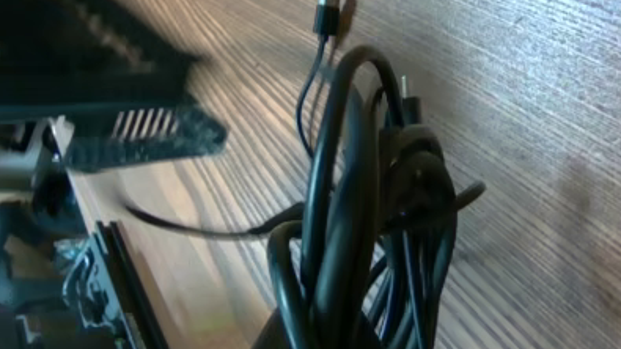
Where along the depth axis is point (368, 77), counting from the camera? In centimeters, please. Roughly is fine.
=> That's 26 cm.
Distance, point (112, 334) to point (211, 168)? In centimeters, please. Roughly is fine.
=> Close to 15 cm.
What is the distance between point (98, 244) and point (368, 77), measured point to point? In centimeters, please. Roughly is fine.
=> The distance is about 35 cm.
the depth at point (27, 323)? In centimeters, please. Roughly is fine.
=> It's roughly 38 cm from the lens.
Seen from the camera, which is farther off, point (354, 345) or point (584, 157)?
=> Point (584, 157) lies farther out.
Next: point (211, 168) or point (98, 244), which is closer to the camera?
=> Pretty sure it's point (211, 168).
